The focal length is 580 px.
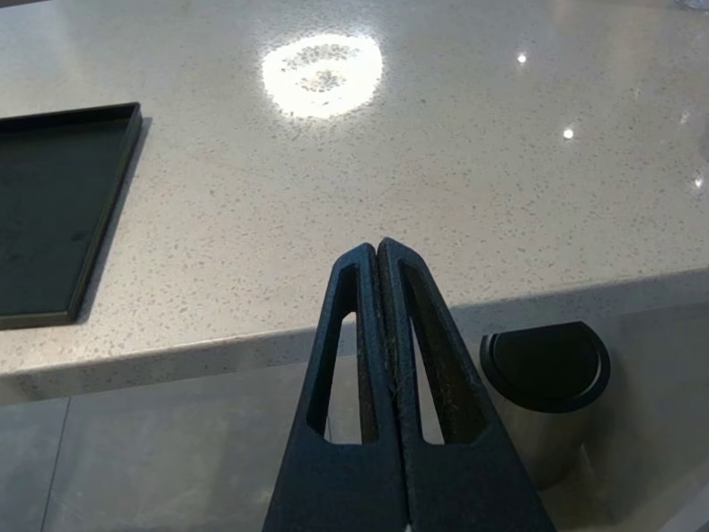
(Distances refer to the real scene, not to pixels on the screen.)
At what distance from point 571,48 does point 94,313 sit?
474 millimetres

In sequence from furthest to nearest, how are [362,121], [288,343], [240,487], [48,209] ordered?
[240,487]
[362,121]
[48,209]
[288,343]

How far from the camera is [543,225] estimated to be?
404 millimetres

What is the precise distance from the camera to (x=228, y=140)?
49.9cm

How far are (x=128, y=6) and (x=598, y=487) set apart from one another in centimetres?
108.3

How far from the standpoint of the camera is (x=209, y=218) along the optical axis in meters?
0.43

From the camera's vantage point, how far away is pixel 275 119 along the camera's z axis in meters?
0.51

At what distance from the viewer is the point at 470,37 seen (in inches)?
22.72

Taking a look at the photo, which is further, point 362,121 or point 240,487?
point 240,487

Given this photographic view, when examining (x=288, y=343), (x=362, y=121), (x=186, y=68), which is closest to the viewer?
(x=288, y=343)

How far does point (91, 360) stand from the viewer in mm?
354

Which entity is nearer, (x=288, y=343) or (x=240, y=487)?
(x=288, y=343)

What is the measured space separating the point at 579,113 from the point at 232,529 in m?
0.94

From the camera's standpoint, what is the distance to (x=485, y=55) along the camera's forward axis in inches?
21.76

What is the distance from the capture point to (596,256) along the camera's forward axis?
38.3cm

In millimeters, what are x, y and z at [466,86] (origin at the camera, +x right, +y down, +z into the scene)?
(100, -159, 522)

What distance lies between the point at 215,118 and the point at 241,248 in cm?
17.4

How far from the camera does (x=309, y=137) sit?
491 millimetres

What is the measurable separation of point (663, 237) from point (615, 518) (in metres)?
0.82

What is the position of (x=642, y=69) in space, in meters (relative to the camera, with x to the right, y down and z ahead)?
(0.252, -0.172, 0.517)

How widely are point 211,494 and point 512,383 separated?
2.037ft

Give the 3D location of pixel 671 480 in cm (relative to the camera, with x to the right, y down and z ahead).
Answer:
(45.8, 31.0, 83.0)

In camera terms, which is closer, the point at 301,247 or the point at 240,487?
the point at 301,247
